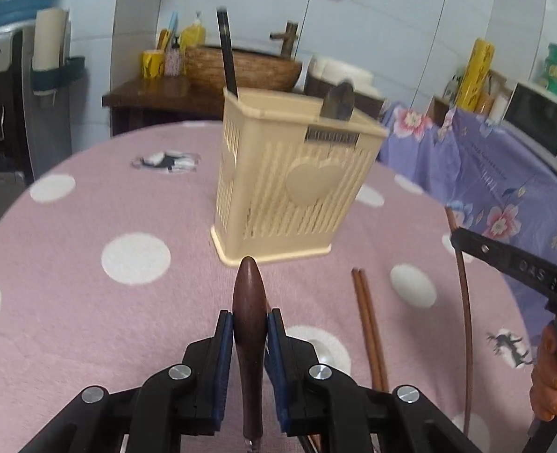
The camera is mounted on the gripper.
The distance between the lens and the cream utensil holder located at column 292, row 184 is 23.9 centimetres.
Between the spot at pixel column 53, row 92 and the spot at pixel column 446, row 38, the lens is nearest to the spot at pixel column 53, row 92.
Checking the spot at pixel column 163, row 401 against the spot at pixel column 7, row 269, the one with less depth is the spot at pixel column 163, row 401.
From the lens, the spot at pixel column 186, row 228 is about 30.7 centimetres away.
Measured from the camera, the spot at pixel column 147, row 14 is 77.3 centimetres away.
